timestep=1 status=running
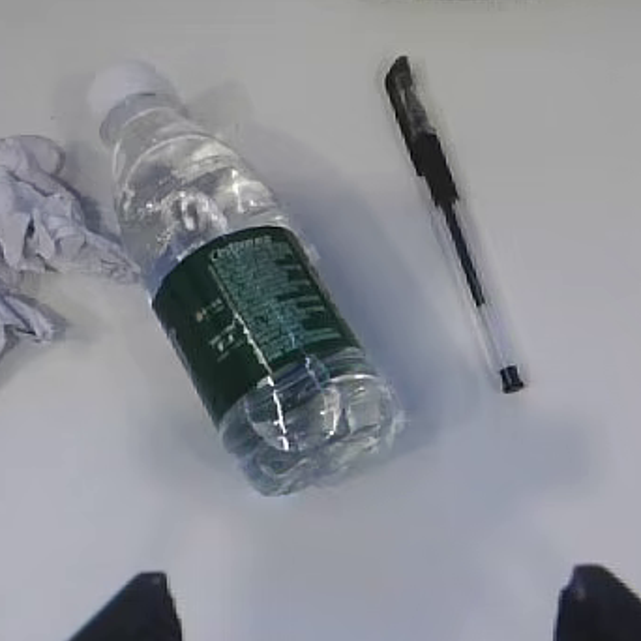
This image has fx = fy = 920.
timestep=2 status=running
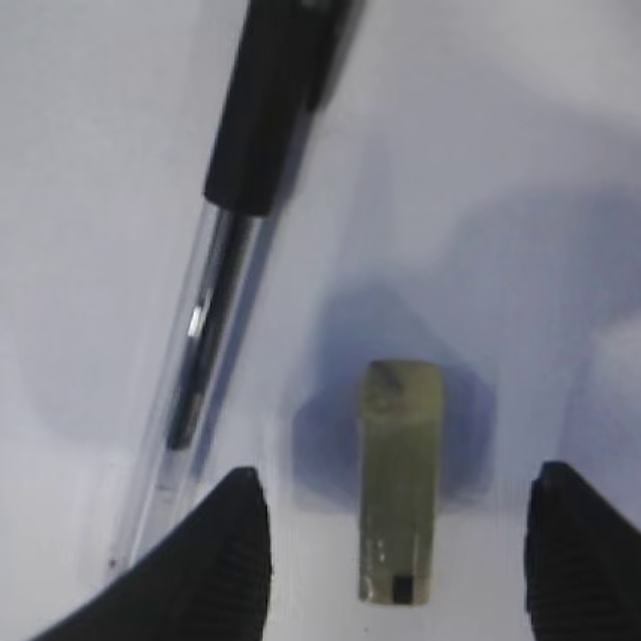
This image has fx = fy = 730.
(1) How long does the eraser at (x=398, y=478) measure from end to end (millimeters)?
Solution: 38 millimetres
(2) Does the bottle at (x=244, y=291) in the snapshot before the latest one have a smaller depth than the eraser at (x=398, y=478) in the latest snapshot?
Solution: no
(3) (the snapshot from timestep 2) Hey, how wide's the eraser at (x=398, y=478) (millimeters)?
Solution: 11 millimetres
